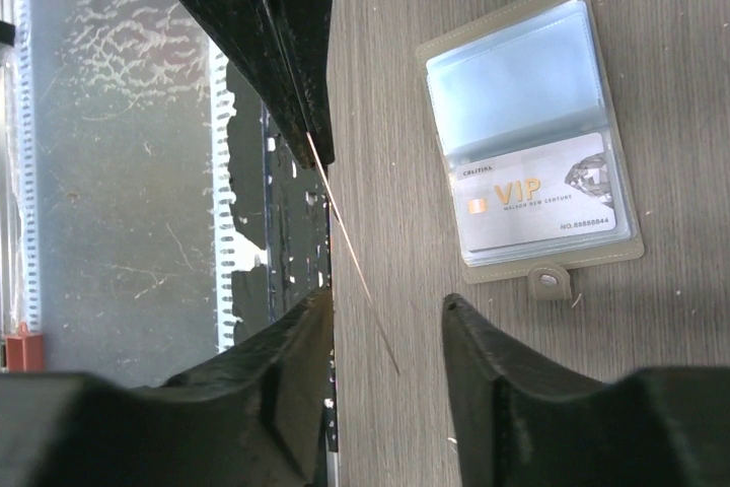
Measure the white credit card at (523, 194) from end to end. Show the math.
Real size ≈ 8.8 cm
Opposite edges: (456, 205), (610, 180)
Size in the image = √((610 - 456)² + (205 - 180)²) = 156 px
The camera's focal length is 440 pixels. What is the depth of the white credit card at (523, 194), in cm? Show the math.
Distance from the camera = focal length × real size / size in the image = 440 × 8.8 / 156 = 24.8 cm
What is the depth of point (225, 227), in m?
0.390
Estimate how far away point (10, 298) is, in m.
0.598
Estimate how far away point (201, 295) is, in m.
0.408
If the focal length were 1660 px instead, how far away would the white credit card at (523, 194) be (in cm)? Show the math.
Distance from the camera = focal length × real size / size in the image = 1660 × 8.8 / 156 = 93.6 cm
